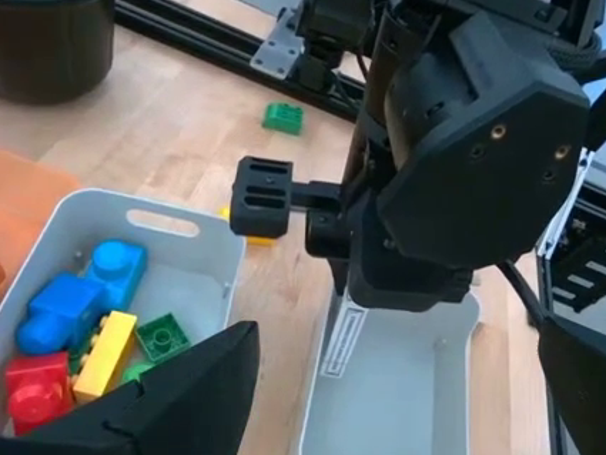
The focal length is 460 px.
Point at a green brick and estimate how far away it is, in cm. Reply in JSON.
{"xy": [283, 120], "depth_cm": 57.1}
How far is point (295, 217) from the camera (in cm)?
50.6
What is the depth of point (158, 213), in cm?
36.5
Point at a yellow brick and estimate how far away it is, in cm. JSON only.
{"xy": [109, 357], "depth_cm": 32.9}
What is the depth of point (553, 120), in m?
0.133
